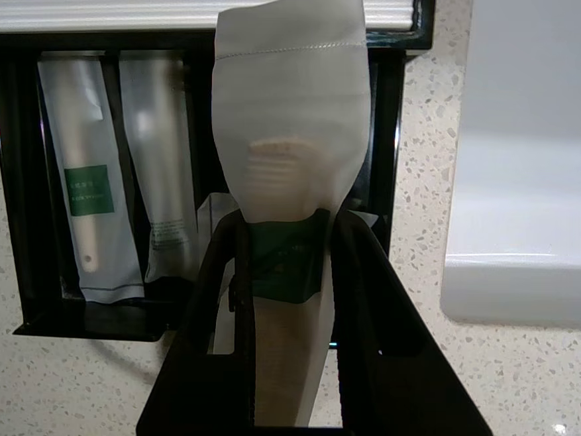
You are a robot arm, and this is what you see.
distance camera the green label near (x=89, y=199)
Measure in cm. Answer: It's about 25.1 centimetres away.
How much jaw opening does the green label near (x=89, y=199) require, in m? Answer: Just about 0.024 metres.
